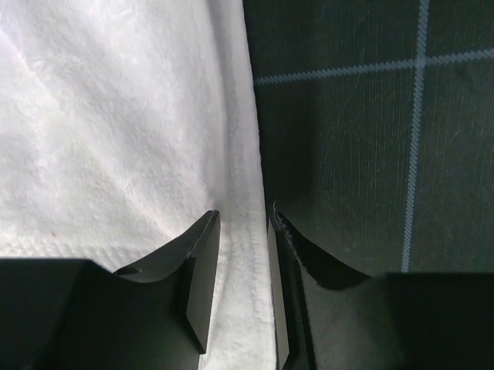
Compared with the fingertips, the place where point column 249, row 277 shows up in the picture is lower.
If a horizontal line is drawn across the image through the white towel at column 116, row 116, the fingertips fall below it.
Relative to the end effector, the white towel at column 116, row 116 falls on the left.
